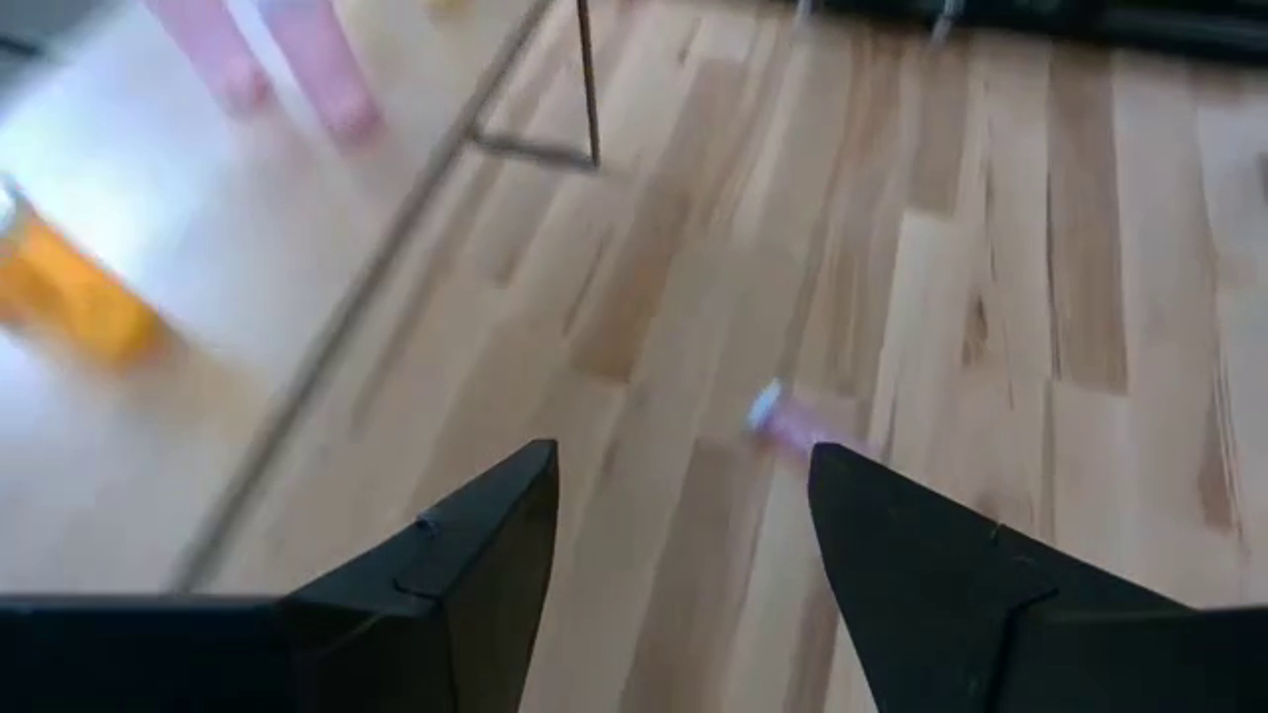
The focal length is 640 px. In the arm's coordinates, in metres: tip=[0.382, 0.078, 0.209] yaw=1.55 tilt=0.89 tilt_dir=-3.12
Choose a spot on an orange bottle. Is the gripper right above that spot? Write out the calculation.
Orange bottle: at (64, 296)
Going straight down, the gripper lands at: (683, 646)
Gap right in the image ~ -0.190 m
Gap up in the image ~ 0.077 m
Image right, in the arm's axes = (cos(yaw), sin(yaw)) = (cos(1.55), sin(1.55)) = (0.021, 1.000)
Image up, in the arm's axes = (-sin(yaw), cos(yaw)) = (-1.000, 0.021)
Move = gap right * image right + gap up * image up = -0.190 * (0.021, 1.000) + 0.077 * (-1.000, 0.021) = (-0.081, -0.188) m
New position = tip + move = (0.382, 0.078) + (-0.081, -0.188) = (0.301, -0.110) m
Length of the move = sqrt((-0.081)**2 + (-0.188)**2) = 0.205 m
Lined up (within 0.02 m)? 0.205 >= 0.02, so no
